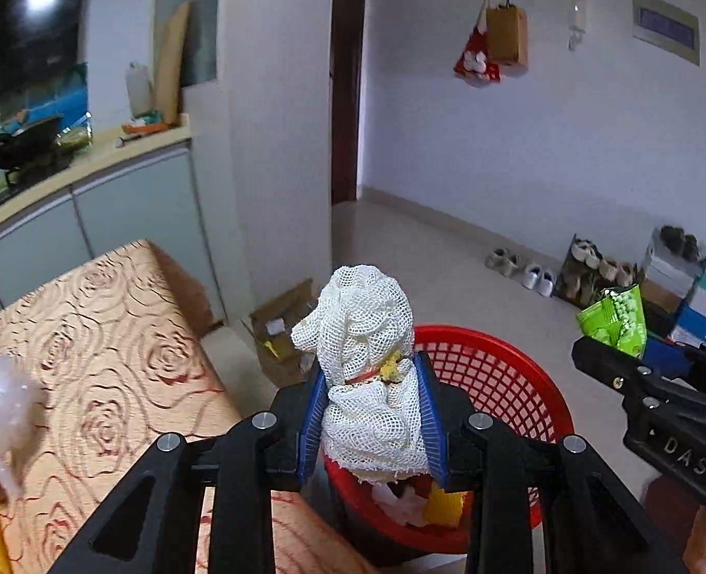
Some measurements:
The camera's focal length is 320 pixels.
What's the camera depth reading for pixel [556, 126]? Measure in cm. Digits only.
120
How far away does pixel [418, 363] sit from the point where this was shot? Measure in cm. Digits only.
10
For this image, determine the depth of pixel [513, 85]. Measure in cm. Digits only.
124
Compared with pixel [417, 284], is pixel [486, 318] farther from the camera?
nope
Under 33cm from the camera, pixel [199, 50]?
nope
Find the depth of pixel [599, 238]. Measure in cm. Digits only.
128
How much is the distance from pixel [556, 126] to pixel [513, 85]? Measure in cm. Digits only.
31
